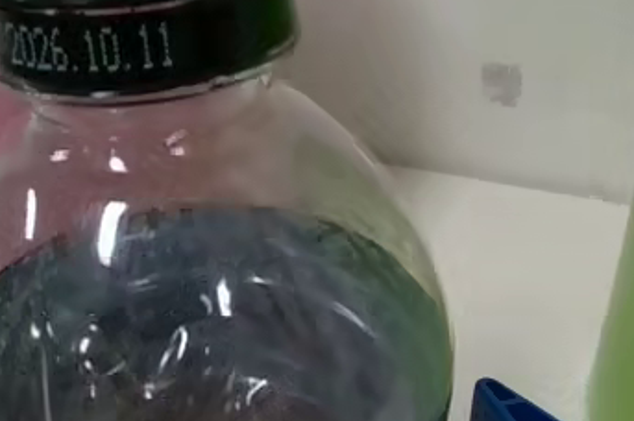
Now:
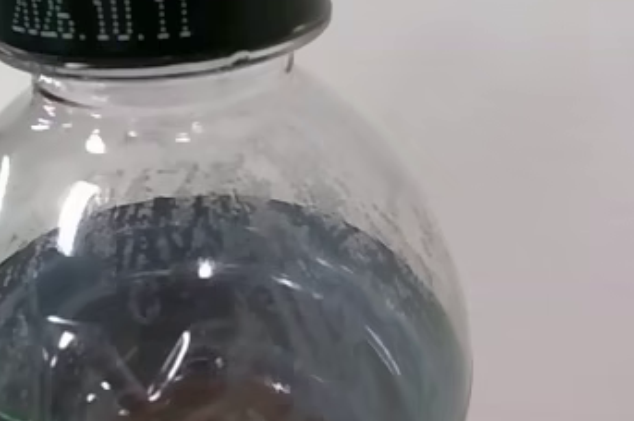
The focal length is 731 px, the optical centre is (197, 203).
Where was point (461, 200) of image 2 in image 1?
out of view
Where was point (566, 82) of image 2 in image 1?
out of view
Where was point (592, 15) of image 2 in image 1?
out of view
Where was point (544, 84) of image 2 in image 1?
out of view
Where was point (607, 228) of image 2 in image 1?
out of view
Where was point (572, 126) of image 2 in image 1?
out of view
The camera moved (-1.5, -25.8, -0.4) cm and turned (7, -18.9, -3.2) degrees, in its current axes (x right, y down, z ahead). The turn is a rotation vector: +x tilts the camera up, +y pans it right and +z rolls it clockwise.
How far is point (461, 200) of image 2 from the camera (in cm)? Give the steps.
Match in image 1: out of view, so can't triangulate
Depth by eye ≈ 27.6 cm
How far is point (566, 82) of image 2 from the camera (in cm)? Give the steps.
Match in image 1: out of view, so can't triangulate
Depth by eye ≈ 23.0 cm
